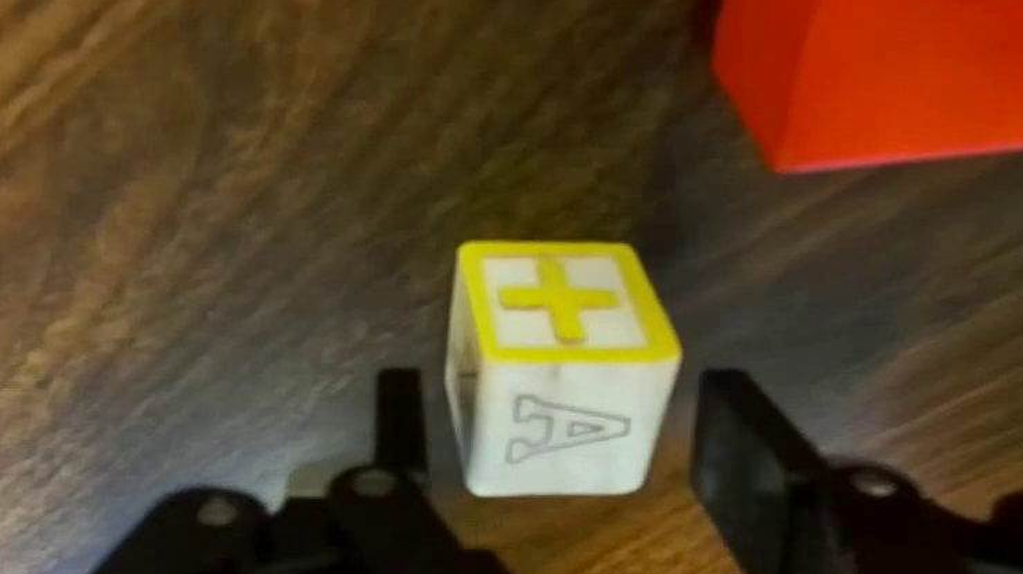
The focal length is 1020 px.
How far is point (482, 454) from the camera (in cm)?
14.7
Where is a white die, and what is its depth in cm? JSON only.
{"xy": [564, 372], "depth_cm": 14.0}
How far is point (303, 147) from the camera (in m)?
0.152
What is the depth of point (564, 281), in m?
0.155
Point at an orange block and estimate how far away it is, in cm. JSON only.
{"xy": [933, 25], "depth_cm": 11.2}
